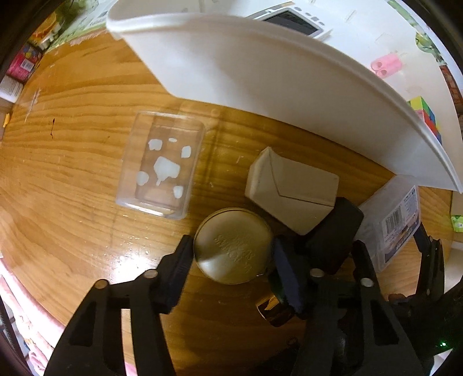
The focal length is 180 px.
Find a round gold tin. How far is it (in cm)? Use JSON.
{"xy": [233, 248], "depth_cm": 10.8}
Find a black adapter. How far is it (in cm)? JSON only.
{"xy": [332, 234], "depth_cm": 10.5}
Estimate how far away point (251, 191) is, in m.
0.101
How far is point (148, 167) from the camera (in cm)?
12.0
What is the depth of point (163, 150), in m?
0.120
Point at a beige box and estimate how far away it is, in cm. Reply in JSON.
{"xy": [289, 190], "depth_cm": 10.1}
